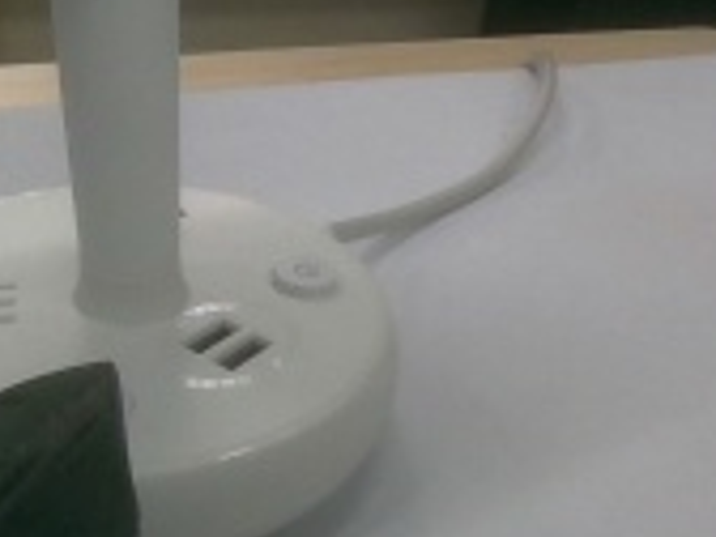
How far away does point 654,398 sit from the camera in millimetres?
243

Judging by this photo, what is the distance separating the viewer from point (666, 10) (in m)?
1.171

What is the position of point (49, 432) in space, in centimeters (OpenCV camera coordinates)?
(-2.5, 1.4, 7.8)

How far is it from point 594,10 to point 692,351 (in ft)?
3.826

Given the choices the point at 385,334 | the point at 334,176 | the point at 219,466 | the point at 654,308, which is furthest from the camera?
the point at 334,176

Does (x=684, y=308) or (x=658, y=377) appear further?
(x=684, y=308)

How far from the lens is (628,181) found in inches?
14.45

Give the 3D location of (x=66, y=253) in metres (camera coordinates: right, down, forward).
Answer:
(-0.066, -0.003, 0.221)

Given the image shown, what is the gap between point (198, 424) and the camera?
17.6 centimetres

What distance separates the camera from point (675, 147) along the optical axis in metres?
0.407

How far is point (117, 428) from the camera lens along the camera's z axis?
0.088 metres

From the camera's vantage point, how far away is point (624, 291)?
0.956 feet

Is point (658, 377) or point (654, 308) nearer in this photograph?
point (658, 377)

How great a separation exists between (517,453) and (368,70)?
0.312m

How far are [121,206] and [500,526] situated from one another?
104 millimetres

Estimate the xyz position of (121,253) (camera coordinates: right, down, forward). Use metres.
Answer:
(-0.047, -0.003, 0.194)

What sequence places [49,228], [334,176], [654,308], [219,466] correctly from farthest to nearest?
[334,176]
[654,308]
[49,228]
[219,466]

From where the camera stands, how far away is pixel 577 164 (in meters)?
0.376

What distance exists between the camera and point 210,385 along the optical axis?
0.186 m

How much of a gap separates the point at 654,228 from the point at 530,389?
0.121 m

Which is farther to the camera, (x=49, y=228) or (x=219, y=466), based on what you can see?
(x=49, y=228)

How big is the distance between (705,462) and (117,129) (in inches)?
6.16

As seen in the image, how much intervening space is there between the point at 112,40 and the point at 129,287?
0.051 metres
